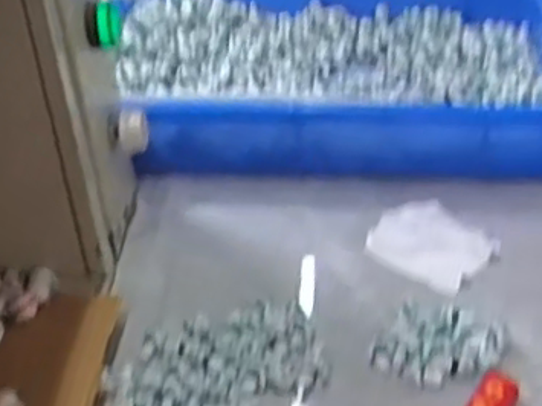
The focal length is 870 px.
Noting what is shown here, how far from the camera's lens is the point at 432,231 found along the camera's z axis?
54.1cm

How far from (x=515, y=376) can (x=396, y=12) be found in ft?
1.329

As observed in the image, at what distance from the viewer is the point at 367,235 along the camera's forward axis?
0.541 m

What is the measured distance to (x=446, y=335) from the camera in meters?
0.456

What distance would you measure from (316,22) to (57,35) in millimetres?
343

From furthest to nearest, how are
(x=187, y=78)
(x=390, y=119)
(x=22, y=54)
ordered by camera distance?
1. (x=187, y=78)
2. (x=390, y=119)
3. (x=22, y=54)

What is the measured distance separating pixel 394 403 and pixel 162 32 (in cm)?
40.3

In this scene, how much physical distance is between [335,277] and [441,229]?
7.8cm

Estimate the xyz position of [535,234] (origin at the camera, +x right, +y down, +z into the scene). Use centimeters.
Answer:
(16.4, 1.9, 53.7)

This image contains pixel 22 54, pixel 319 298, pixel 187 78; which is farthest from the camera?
pixel 187 78

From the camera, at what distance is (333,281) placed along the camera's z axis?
0.514 meters

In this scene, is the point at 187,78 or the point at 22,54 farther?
the point at 187,78

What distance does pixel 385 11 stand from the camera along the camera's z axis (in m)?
0.753

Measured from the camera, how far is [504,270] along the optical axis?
51.3 centimetres

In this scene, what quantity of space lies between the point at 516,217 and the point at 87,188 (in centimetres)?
26.9

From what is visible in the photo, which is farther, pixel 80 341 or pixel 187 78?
pixel 187 78

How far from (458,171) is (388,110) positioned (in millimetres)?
73

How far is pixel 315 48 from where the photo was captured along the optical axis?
2.381 feet

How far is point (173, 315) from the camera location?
0.479 metres

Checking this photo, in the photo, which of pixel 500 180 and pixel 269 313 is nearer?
pixel 269 313

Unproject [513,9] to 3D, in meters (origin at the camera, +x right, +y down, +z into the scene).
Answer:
(0.222, -0.176, 0.784)

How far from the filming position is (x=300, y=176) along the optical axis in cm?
61.1

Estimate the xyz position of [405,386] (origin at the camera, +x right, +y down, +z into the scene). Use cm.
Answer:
(6.8, 9.3, 44.0)
